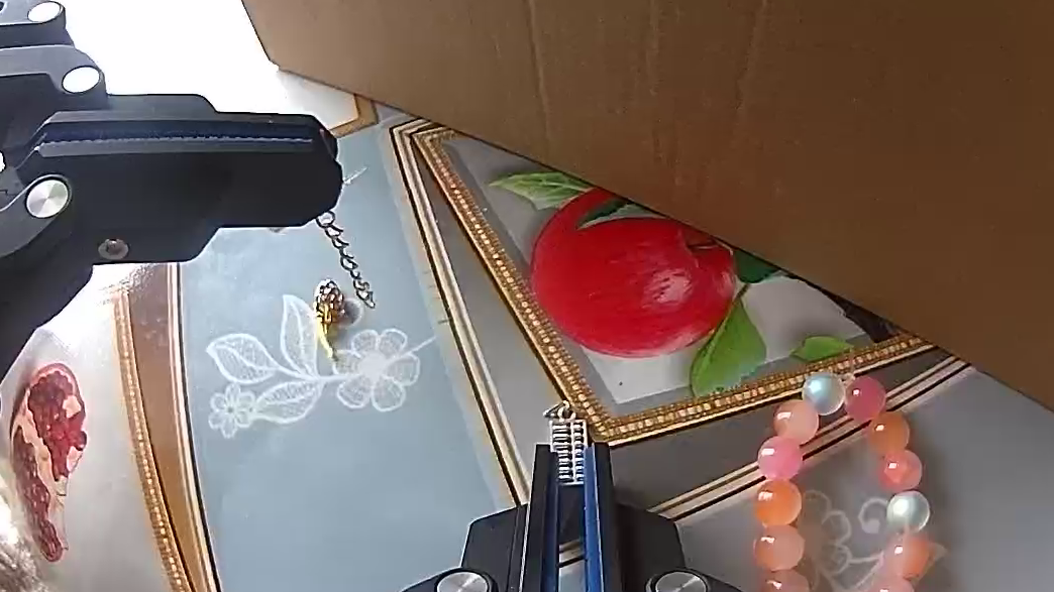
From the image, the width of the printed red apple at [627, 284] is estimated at 5.6 cm.
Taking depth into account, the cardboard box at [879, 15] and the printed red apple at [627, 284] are 9.8 cm apart.
